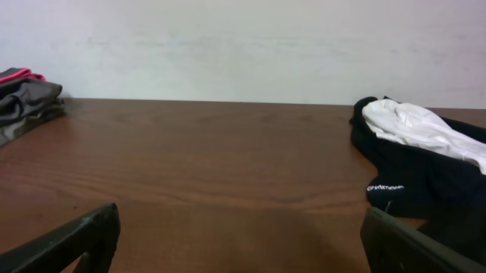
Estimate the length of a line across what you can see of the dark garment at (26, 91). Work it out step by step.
Actual size ≈ 7.4 cm
Endpoints: (23, 78), (33, 113)
Size in pixels = √((33 − 23)² + (113 − 78)²) = 36 px
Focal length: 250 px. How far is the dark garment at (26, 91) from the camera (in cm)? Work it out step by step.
Depth = focal length × actual size ÷ size in pixels = 250 × 7.4 ÷ 36 = 51.4 cm
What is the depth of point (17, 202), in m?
0.330
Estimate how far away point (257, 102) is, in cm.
61.4
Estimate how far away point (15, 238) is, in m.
0.282
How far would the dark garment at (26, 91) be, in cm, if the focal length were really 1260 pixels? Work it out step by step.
Depth = focal length × actual size ÷ size in pixels = 1260 × 7.4 ÷ 36 = 259.0 cm
